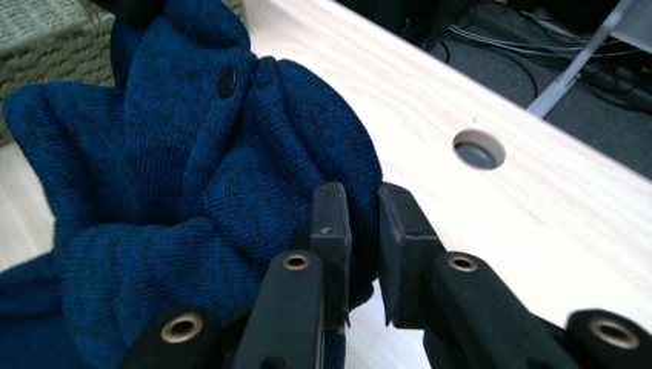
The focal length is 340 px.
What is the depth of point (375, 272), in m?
0.10
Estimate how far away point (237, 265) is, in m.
0.10
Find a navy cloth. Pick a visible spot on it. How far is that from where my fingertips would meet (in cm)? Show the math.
Where the fingertips would meet: pixel (351, 203), depth ≈ 11.2 cm
Navy cloth: pixel (182, 163), depth ≈ 11.5 cm
Ahead = object depth − fingertip depth = 11.5 − 11.2 = 0.3 cm
Right of the fingertips ≈ -5.8 cm
Down from the fingertips ≈ -1.4 cm
Total distance = √(ahead² + right² + down²) = √(0.3² + (-5.8)² + (-1.4)²) = 6.0 cm
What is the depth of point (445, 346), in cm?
6.4
